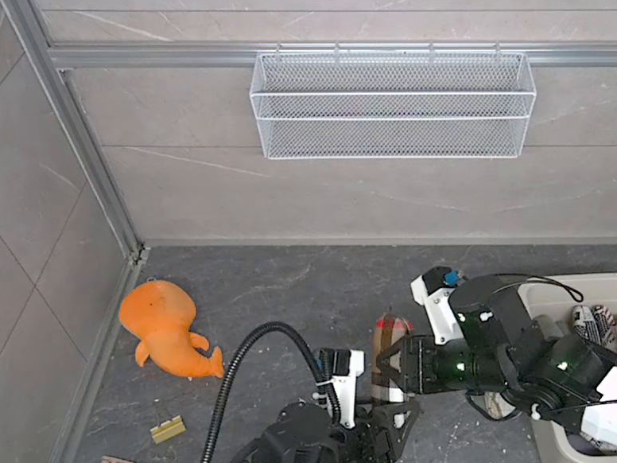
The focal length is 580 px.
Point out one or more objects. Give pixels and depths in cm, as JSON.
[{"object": "white wire mesh basket", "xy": [291, 92], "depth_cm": 93.8}, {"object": "orange plush toy", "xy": [161, 313], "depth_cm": 101.6}, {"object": "small yellow clip", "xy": [175, 426], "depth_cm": 95.3}]
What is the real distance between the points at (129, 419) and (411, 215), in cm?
66.0
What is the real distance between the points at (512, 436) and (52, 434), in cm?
78.2
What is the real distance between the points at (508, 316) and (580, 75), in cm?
62.7
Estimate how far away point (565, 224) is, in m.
1.251
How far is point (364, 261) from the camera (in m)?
1.209
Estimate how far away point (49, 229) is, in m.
0.978
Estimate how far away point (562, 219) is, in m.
1.222
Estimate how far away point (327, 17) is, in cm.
89.7
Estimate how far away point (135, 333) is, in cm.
101.9
